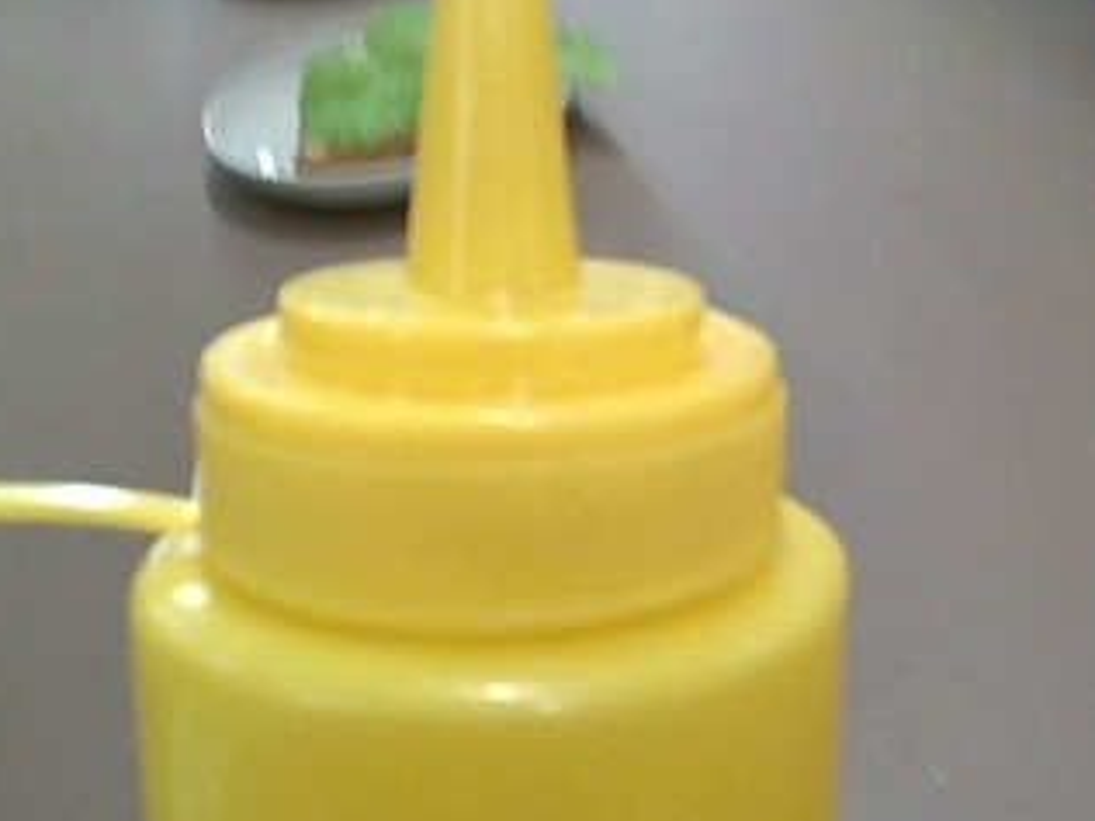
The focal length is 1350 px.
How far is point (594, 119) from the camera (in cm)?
70.6
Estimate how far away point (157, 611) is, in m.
0.091
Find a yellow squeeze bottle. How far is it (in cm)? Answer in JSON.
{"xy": [493, 621], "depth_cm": 8.5}
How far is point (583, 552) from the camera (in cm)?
8.5
